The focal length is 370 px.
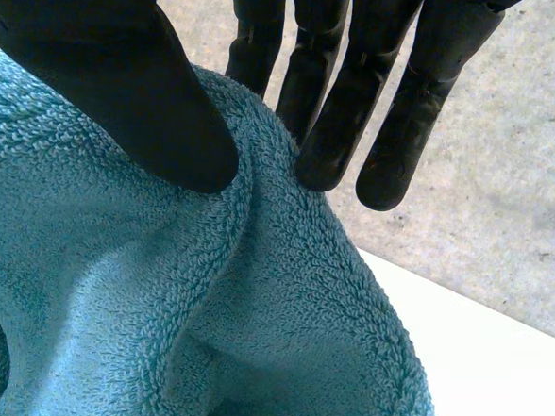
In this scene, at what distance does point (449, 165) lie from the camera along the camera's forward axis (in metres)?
0.574

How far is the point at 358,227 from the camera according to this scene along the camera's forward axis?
0.650 m

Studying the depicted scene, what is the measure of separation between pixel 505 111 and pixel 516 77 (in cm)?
4.7

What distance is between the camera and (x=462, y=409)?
0.395 m

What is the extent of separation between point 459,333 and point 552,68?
1.238 ft

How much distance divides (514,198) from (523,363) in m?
0.224

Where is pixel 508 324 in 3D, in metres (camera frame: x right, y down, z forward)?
(0.341, 0.172, 0.559)

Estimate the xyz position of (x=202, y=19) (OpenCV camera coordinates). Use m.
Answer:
(-0.145, -0.365, 0.704)

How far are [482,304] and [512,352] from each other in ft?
0.314

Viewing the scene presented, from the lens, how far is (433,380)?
422 mm

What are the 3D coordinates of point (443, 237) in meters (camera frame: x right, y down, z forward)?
(0.262, 0.046, 0.597)

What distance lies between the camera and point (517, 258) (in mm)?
559

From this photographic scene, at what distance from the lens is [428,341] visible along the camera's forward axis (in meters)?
0.478

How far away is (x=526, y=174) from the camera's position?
535 millimetres

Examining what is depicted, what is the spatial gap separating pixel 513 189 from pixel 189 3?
0.657 meters

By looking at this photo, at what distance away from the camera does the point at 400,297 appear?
549 mm

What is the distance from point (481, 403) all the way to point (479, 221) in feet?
0.866

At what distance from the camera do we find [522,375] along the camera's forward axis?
1.524ft
